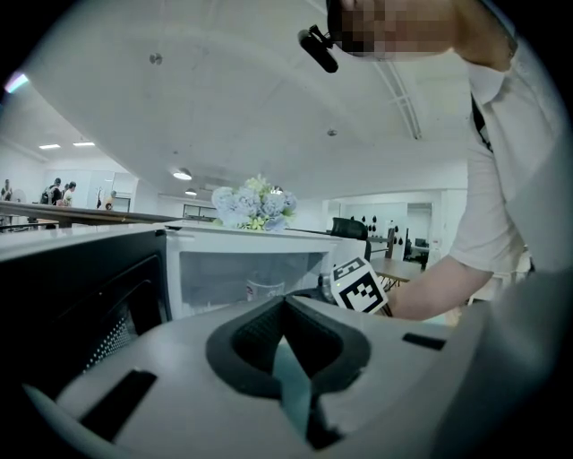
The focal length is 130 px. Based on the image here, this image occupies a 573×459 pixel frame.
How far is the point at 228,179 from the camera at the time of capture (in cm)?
587.9

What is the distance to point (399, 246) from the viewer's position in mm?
4023

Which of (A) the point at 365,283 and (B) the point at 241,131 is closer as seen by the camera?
(A) the point at 365,283

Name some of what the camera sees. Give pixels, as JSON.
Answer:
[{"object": "cup", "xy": [263, 288]}]

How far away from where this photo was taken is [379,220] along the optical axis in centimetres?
474.3

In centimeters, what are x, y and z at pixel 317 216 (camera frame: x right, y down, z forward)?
(130.7, -51.0, 548.8)

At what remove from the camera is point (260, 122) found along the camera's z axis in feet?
9.445

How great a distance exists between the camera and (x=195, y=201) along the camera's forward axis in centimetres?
631.1

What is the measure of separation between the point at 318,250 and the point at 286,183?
19.508 feet

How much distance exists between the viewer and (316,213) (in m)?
5.507

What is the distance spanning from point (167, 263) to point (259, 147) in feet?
15.275

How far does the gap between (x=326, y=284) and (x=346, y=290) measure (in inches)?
2.37

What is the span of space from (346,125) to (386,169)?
5.060 feet

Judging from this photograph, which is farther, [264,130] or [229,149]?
[229,149]

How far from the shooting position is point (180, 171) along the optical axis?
10.090 feet

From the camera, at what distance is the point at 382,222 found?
4622 mm

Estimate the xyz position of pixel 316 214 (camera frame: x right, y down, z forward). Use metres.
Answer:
(1.274, -0.586, 5.508)

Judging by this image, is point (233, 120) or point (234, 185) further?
point (234, 185)
